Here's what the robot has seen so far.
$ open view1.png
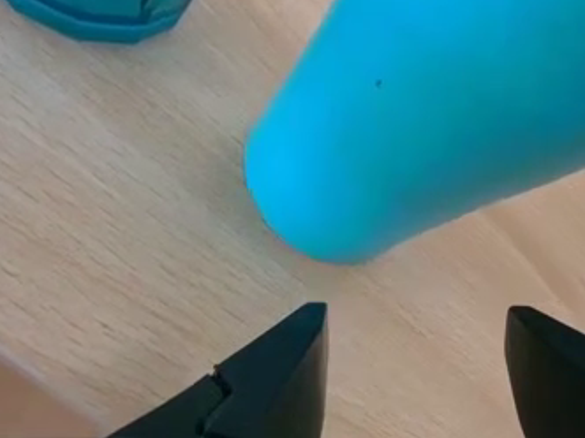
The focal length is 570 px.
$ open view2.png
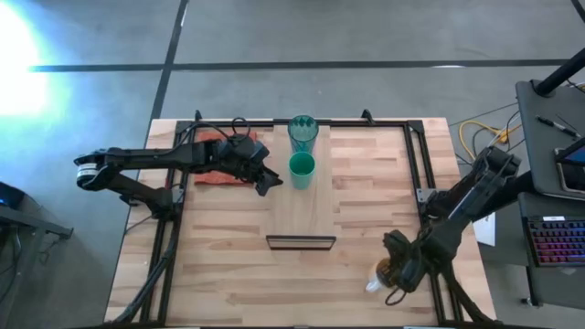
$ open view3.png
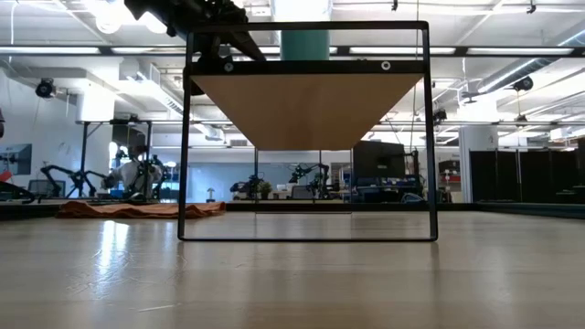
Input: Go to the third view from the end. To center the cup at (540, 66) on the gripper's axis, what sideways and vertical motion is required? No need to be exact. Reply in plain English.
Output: The move is 2 centimetres to the right and 5 centimetres up.
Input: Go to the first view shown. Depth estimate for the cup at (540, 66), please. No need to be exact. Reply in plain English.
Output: It's roughly 9 centimetres from the lens.
